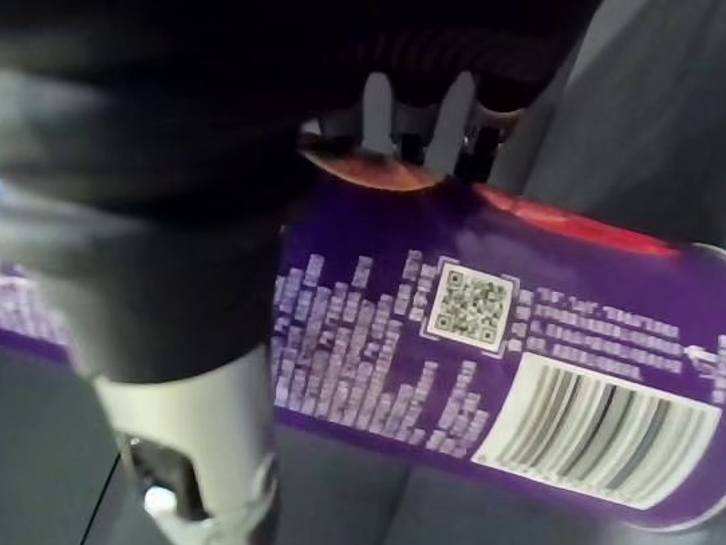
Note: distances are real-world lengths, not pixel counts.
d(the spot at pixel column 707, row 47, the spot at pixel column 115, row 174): 0.200 m
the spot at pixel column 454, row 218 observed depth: 0.085 m
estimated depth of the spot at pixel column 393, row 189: 0.086 m
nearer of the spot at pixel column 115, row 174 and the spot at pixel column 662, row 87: The spot at pixel column 115, row 174
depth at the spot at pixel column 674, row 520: 0.092 m
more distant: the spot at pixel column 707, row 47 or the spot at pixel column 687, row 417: The spot at pixel column 707, row 47
